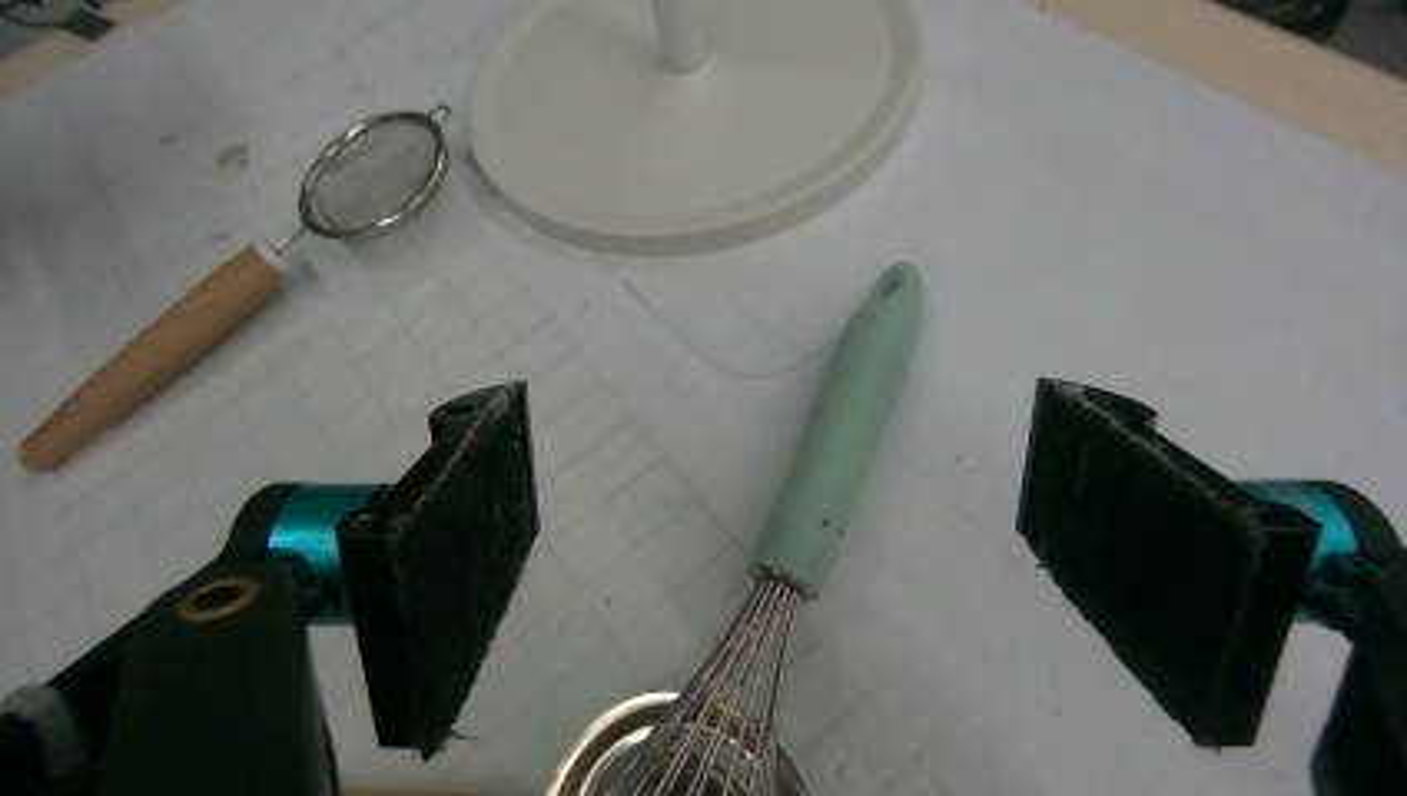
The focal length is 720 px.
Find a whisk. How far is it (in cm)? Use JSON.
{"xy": [705, 754], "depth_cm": 18.8}
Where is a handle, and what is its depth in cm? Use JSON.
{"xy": [794, 552], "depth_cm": 18.9}
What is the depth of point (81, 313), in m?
0.33
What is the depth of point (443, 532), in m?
0.07
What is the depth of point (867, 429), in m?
0.21
